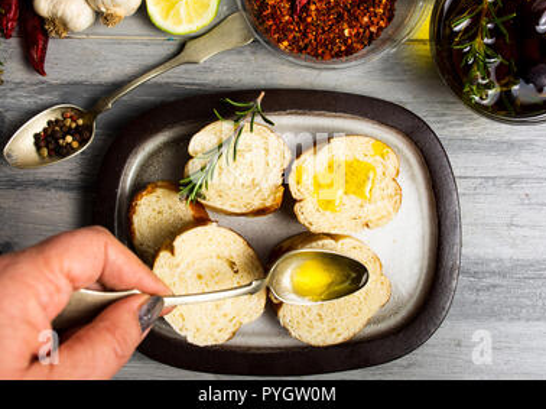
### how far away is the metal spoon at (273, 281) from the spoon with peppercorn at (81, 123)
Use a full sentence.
Between the spoon with peppercorn at (81, 123) and the metal spoon at (273, 281), the distance is 17.8 centimetres.

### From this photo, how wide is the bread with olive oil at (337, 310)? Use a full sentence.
A gripper closing on the bread with olive oil at (337, 310) needs an opening of about 8.1 centimetres.

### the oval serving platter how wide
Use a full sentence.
Width-wise, the oval serving platter comes in at 21.0 centimetres.

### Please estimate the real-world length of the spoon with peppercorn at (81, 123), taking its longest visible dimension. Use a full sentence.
Measured along its longest side, the spoon with peppercorn at (81, 123) is about 19.8 centimetres.

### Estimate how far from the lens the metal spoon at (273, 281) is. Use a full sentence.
The z-distance from the camera to the metal spoon at (273, 281) is 51.2 centimetres.

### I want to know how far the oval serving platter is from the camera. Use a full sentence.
The estimated depth of the oval serving platter from the camera is 54.3 centimetres.

